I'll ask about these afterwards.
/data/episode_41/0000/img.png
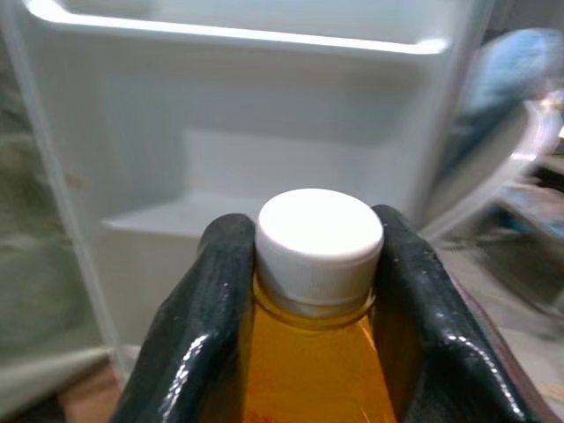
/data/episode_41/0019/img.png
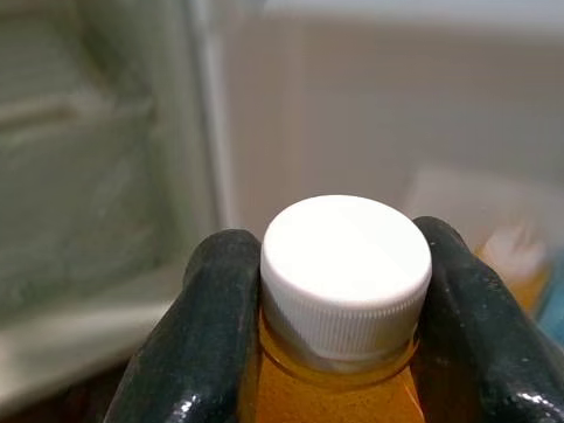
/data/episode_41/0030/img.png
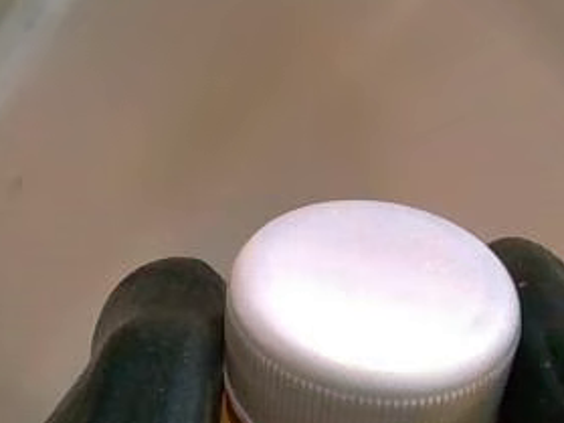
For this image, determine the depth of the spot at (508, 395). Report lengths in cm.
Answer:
approximately 7.5 centimeters
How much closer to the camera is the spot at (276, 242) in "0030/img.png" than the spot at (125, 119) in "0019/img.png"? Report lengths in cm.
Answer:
37.3 centimeters
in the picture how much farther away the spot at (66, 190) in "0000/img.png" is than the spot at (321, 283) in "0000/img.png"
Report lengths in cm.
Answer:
approximately 28.3 centimeters
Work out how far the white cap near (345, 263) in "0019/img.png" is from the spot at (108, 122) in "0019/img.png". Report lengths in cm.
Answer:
approximately 41.9 centimeters
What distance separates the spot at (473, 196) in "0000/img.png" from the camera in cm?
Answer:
approximately 44.7 centimeters
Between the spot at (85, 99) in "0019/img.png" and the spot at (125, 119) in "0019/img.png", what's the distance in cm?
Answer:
approximately 4.0 centimeters
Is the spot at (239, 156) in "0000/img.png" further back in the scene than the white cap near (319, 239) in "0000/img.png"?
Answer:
yes
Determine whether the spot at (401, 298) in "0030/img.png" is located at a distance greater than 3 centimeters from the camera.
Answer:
yes
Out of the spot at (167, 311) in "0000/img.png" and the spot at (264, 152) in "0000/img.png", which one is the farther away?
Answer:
the spot at (264, 152) in "0000/img.png"
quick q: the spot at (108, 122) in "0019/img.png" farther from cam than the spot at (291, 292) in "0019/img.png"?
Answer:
yes
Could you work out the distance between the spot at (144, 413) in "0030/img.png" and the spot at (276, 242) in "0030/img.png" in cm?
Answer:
approximately 2.3 centimeters
